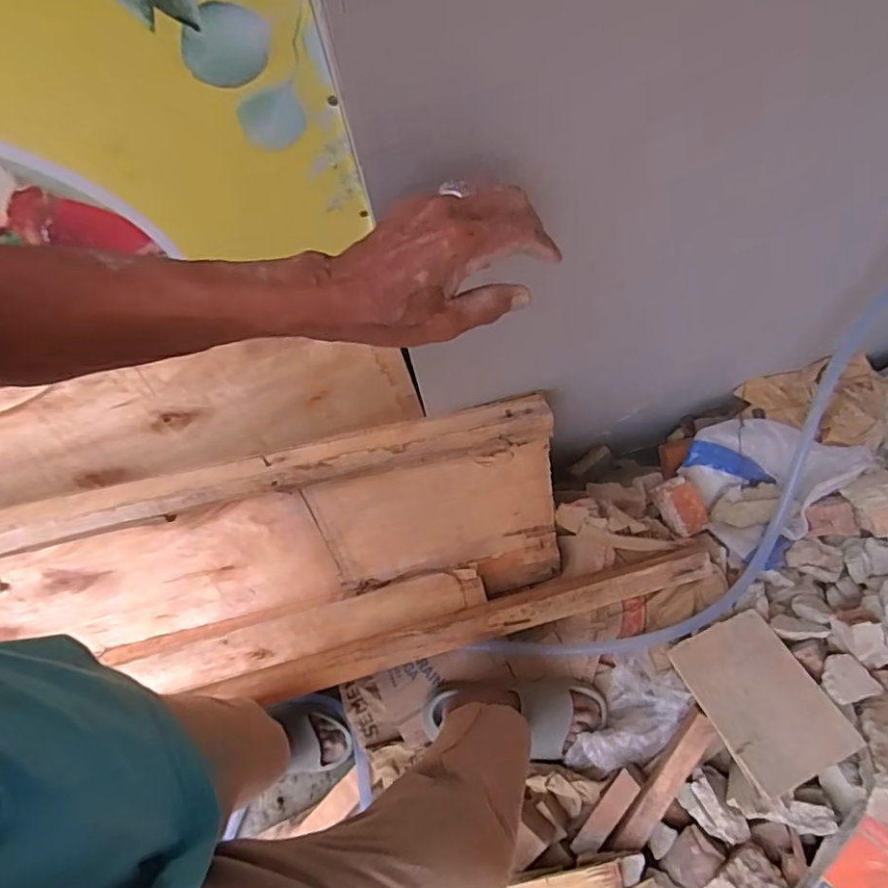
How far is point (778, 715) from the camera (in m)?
0.81
